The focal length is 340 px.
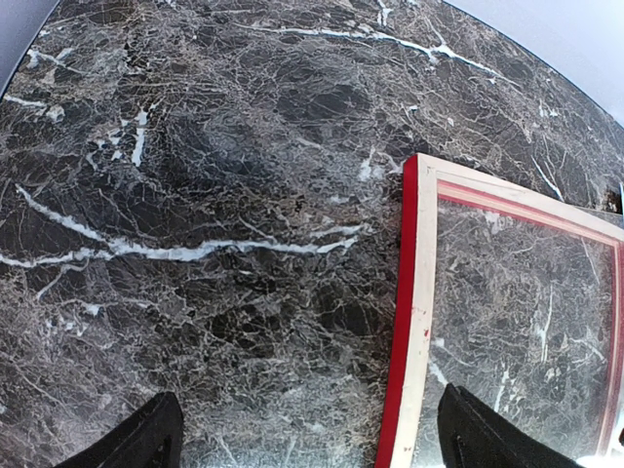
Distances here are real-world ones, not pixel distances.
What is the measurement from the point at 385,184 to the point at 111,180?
0.579 ft

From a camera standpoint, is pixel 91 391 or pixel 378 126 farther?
pixel 378 126

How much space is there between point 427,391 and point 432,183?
0.140m

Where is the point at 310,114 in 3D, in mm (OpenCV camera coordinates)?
(5, -81, 216)

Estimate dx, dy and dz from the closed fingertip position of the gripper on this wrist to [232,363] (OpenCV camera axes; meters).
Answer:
(-0.043, 0.018, 0.085)

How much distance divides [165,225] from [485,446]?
182 mm

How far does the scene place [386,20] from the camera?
253mm

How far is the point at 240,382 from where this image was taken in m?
0.176

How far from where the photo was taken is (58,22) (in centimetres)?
18.5

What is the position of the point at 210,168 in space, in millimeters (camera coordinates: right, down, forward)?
(-56, -40, 194)

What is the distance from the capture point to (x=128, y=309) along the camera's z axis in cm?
16.9

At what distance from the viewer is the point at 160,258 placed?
179mm

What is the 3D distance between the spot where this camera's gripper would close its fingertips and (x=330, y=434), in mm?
113

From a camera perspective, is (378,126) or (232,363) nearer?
(232,363)

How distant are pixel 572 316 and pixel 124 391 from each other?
1.241ft

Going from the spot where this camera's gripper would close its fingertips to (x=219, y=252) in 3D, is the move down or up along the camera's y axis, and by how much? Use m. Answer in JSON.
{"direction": "up", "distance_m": 0.044}

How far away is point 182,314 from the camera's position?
176 millimetres

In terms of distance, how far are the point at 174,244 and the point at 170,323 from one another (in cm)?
4.5

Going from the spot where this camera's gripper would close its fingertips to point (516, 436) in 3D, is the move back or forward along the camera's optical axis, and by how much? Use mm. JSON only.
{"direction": "back", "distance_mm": 35}

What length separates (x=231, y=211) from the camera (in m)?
0.193

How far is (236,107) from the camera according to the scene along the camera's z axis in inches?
8.07

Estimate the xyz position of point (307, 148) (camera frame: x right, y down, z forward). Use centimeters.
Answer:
(0.3, -5.6, 21.1)

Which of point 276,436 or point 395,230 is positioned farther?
point 395,230

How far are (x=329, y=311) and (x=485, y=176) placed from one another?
0.150 metres

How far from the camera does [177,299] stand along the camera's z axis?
0.177 meters
